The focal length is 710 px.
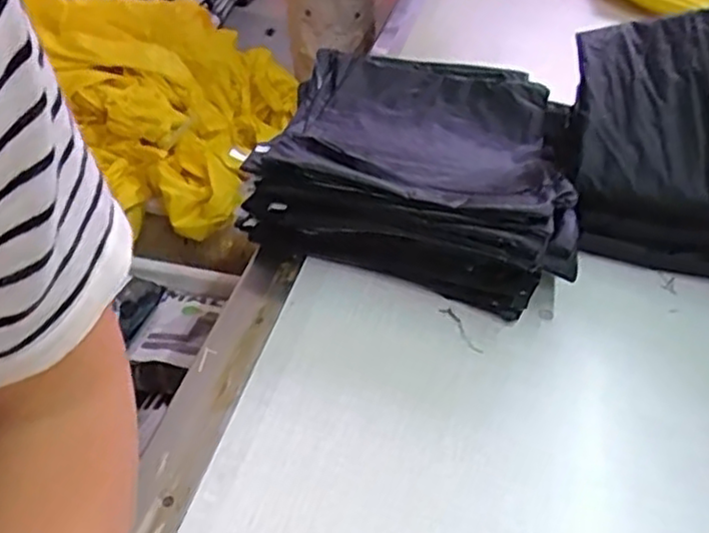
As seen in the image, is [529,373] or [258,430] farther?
[529,373]

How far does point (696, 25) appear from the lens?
848mm

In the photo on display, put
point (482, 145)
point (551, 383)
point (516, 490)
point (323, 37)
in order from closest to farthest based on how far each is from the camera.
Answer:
1. point (516, 490)
2. point (551, 383)
3. point (482, 145)
4. point (323, 37)

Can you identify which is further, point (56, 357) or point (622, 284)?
point (622, 284)

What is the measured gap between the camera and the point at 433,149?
776 mm

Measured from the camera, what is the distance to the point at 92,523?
292mm

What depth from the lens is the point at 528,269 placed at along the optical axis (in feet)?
2.05

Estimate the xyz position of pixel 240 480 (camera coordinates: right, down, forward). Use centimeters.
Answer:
(-8.1, 15.2, 50.5)

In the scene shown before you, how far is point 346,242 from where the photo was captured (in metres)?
0.67

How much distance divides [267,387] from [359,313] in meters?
0.12

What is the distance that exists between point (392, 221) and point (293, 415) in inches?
7.93

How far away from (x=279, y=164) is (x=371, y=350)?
19.0cm

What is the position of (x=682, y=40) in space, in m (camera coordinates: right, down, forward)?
(0.410, -0.282, 0.886)

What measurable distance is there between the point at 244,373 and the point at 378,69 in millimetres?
484

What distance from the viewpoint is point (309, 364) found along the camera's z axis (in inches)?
23.31

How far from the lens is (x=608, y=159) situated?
2.549ft

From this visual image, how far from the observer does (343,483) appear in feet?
1.68

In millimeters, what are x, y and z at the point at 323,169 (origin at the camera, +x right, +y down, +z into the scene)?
(-28, -90, 661)

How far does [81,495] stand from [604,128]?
66.8 centimetres

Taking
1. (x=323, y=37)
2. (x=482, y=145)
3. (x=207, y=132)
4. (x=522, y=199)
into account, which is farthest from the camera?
(x=323, y=37)

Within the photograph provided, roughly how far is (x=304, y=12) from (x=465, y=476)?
4.531 feet

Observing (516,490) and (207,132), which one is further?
(207,132)

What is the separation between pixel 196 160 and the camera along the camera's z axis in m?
1.33
